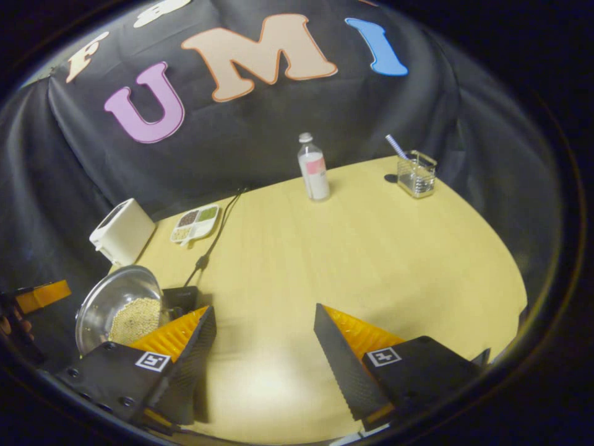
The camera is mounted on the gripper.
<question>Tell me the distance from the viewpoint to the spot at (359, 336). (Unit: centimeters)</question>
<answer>The camera is 9.9 centimeters from the spot at (359, 336).</answer>
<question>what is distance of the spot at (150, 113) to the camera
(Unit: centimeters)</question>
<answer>Somewhere near 41.0 centimeters.</answer>
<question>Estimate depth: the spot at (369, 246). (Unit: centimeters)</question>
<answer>About 38.3 centimeters.</answer>
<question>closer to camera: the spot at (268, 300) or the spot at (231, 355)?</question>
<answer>It's the spot at (231, 355).</answer>
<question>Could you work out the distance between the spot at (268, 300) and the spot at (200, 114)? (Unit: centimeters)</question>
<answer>The distance is about 59.1 centimeters.</answer>
